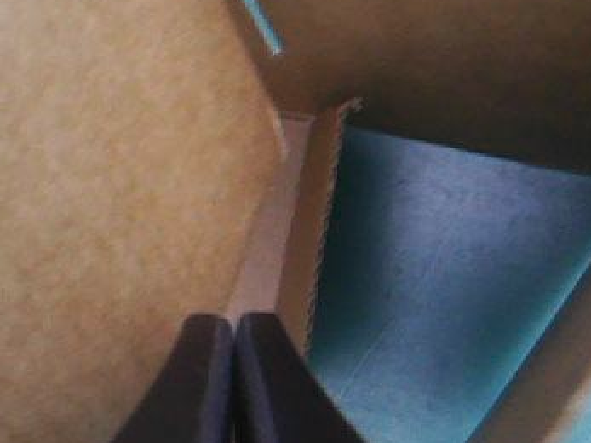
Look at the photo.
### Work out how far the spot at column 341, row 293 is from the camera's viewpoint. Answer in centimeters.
Around 29.9 cm.

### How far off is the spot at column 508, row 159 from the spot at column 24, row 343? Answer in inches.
Around 8.0 in.

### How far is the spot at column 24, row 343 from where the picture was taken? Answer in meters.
Around 0.123 m.

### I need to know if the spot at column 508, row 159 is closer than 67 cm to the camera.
Yes.

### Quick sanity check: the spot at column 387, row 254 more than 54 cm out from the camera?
No.

